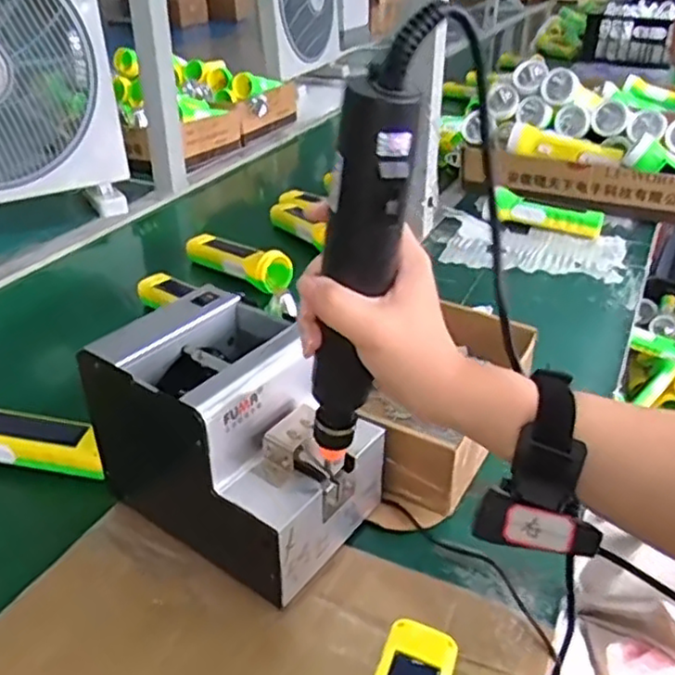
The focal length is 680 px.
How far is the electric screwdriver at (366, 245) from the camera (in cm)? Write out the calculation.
Opposite edges: (376, 76), (328, 461)
Real size parallel to the image plane ≈ 21.4 cm
Size in the image = √((376 - 328)² + (461 - 76)²) = 388 px
Distance from the camera = focal length × real size / size in the image = 680 × 21.4 / 388 = 37.5 cm
